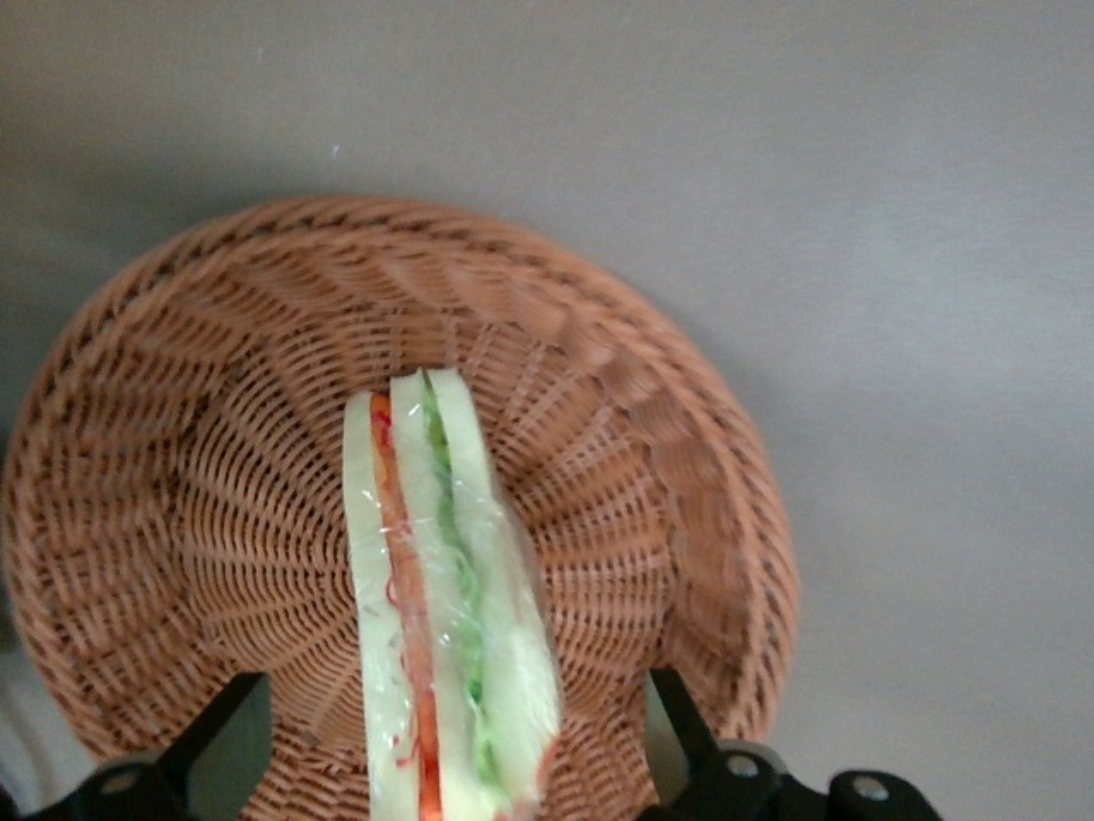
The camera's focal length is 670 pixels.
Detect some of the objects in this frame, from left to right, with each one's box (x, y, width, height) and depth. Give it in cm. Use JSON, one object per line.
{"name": "brown wicker basket", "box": [3, 197, 794, 624], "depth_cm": 28.5}
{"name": "wrapped sandwich", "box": [344, 369, 217, 452], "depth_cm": 18.0}

